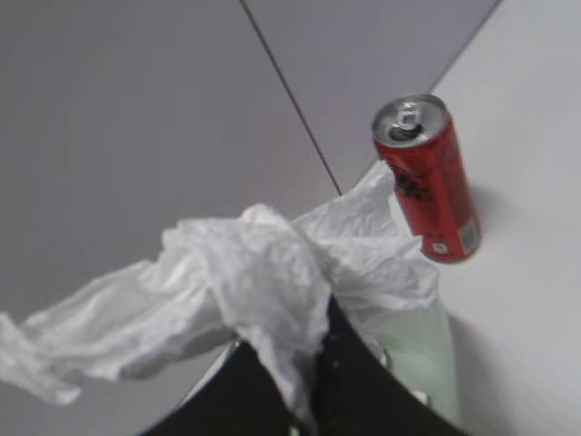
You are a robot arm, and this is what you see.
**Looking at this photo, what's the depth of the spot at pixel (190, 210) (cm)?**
35.7 cm or so.

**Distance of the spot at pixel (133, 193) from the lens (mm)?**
I'd say 323 mm.

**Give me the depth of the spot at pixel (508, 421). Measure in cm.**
Maybe 29.9 cm.

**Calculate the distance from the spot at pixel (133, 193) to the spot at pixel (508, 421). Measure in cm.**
About 30.0 cm, straight-line.

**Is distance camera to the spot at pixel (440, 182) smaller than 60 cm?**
Yep

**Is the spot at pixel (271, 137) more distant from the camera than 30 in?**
Nope

